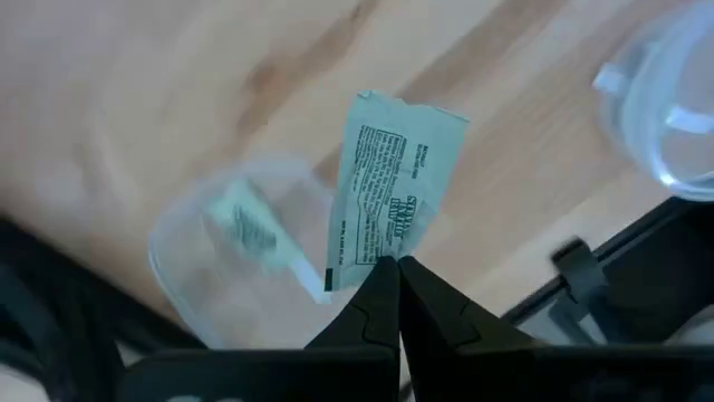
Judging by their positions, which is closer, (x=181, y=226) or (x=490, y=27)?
(x=490, y=27)

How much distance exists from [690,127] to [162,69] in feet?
0.975

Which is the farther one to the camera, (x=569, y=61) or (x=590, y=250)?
(x=590, y=250)

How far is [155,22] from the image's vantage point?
17.1 cm

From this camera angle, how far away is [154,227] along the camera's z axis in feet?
0.703

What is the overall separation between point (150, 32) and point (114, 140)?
0.196 feet

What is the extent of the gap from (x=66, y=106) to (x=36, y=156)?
0.034 meters

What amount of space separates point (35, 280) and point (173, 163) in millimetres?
100

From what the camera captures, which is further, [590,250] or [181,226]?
[590,250]

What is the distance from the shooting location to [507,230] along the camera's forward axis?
0.246 m

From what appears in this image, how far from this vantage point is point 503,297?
270 millimetres

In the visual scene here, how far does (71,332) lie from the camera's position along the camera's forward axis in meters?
0.198

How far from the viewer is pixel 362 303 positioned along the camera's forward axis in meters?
0.075

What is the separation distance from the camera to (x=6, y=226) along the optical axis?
0.197 metres

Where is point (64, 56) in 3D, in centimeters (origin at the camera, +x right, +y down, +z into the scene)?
(-14.3, -7.1, 17.2)

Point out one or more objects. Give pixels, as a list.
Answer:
- clear tub [240, 257]

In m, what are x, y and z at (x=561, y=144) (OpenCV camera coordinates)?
(0.125, -0.037, 0.223)

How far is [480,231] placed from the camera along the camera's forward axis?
24.3 centimetres
